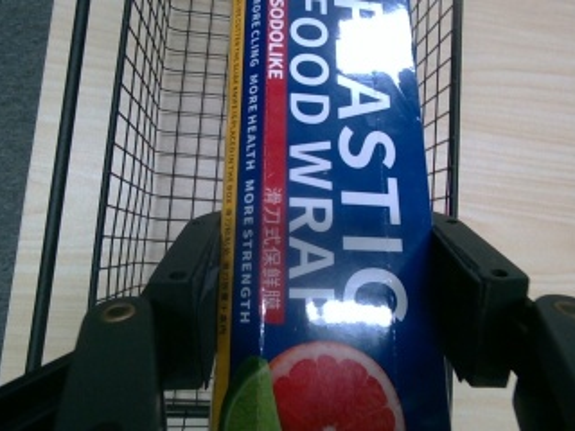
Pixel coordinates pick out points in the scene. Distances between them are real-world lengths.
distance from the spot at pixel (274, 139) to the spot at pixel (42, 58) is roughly 1003 millimeters
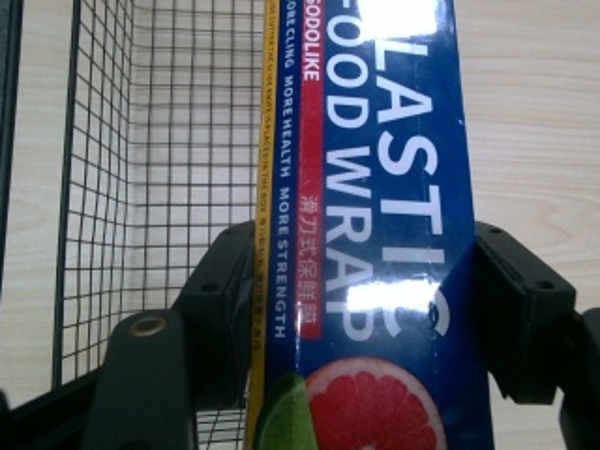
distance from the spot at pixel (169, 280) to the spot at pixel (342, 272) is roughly 204 millimeters
